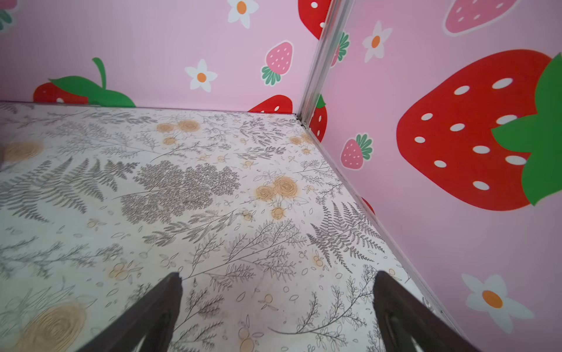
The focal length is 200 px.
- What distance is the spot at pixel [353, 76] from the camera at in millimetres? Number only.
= 417
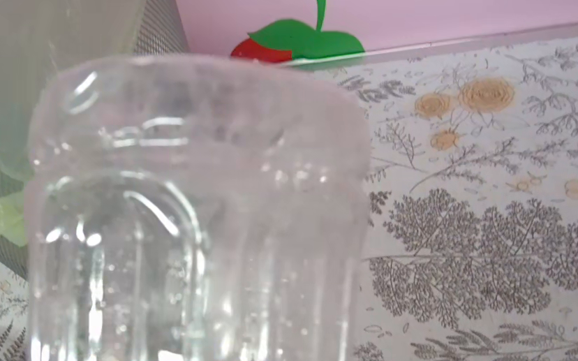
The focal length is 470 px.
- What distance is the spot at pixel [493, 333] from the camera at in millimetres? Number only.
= 329
